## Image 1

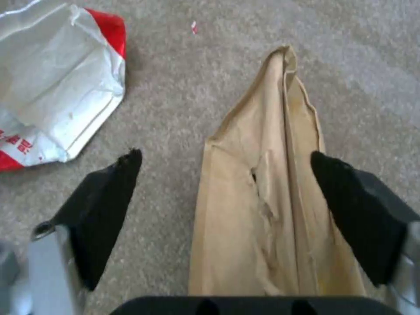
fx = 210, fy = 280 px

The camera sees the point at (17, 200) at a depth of 16 centimeters.
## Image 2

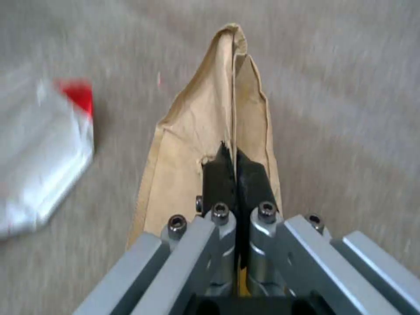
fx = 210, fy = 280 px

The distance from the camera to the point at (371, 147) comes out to 22 centimeters.
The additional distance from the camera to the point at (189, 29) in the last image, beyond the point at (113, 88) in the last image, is 6 centimeters.
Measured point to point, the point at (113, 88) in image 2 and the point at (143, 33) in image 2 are 9 centimeters apart.
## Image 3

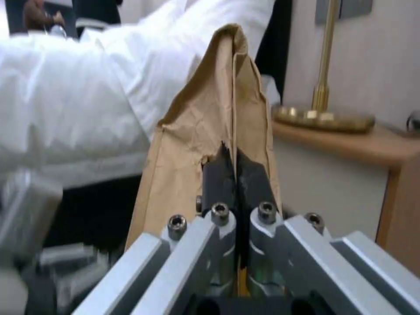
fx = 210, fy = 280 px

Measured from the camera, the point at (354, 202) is 35 centimeters away.
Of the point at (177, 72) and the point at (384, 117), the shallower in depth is the point at (177, 72).
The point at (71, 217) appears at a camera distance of 52 centimeters.
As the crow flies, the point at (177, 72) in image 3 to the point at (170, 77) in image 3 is 2 centimeters.
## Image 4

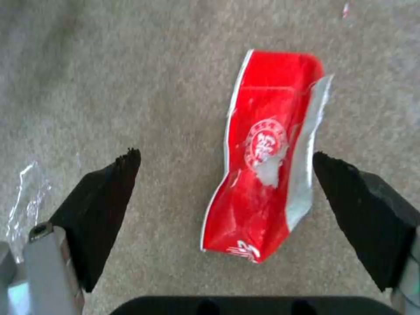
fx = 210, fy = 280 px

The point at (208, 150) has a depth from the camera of 23 centimeters.
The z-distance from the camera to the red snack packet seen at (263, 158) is 19 centimeters.
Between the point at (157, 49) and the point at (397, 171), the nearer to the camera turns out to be the point at (397, 171).
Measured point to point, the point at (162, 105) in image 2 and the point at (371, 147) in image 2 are 22 centimeters apart.
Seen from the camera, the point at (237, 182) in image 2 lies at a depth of 12 centimeters.
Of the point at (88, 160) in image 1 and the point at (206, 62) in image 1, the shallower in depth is the point at (88, 160) in image 1.
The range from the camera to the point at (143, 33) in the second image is 30 centimeters.
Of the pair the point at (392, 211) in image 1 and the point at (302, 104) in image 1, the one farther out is the point at (302, 104) in image 1.
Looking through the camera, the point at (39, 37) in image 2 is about 29 centimeters away.
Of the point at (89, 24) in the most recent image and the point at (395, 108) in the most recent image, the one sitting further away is the point at (89, 24) in the most recent image.
